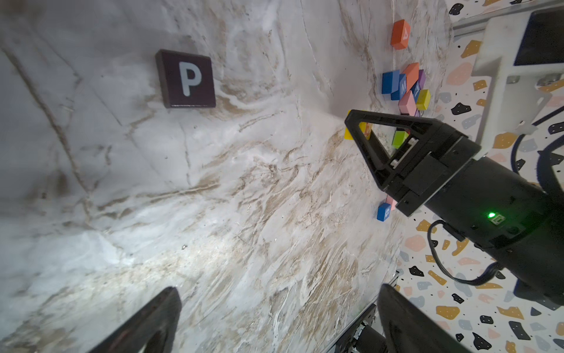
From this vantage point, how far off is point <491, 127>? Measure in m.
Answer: 0.136
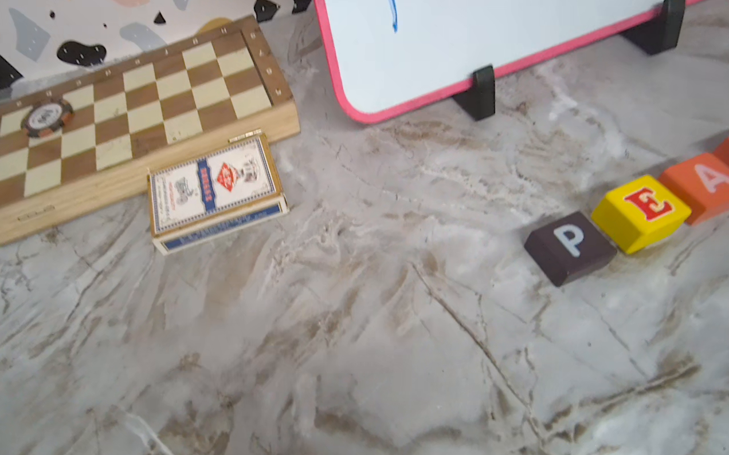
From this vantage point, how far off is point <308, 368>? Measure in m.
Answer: 0.200
